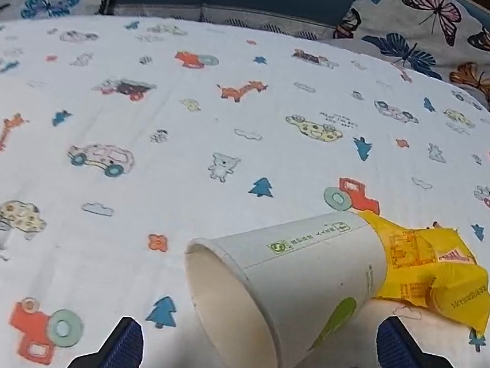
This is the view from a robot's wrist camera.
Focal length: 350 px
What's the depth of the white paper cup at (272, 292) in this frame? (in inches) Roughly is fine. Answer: That's 5 inches.
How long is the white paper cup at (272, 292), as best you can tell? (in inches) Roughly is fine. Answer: About 4 inches.
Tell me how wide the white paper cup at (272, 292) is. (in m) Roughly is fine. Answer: I'd say 0.06 metres.
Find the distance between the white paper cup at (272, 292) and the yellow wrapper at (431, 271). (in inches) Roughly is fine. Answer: About 5 inches apart.
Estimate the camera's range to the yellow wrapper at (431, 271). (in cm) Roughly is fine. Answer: It's roughly 19 centimetres from the lens.
